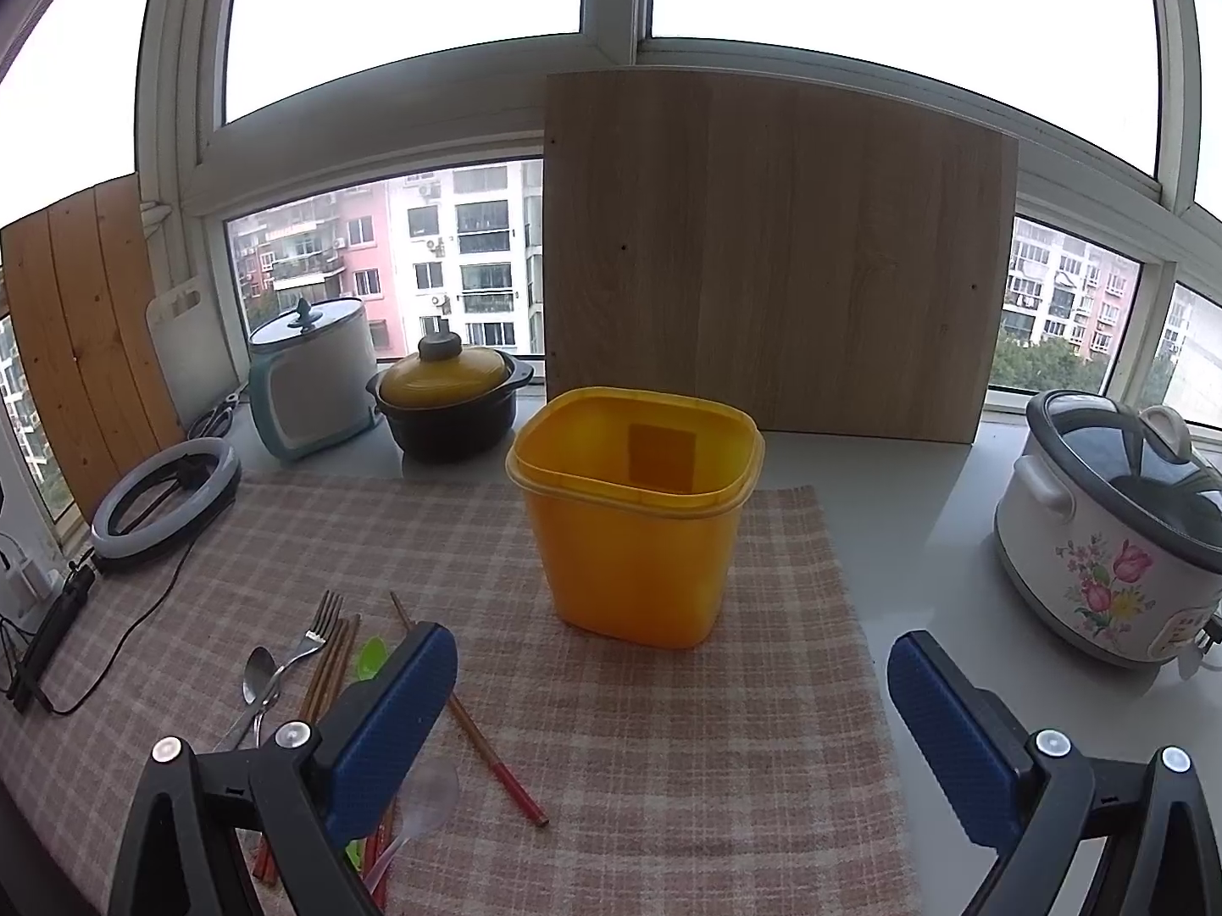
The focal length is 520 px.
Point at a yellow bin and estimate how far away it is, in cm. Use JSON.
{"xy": [609, 499], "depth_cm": 26.8}
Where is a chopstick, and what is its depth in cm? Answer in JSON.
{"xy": [486, 752], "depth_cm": 27.3}
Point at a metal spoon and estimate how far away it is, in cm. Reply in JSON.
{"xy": [261, 668], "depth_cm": 28.4}
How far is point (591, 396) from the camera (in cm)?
36.3
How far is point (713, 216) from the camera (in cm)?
50.2
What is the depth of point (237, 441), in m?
0.56
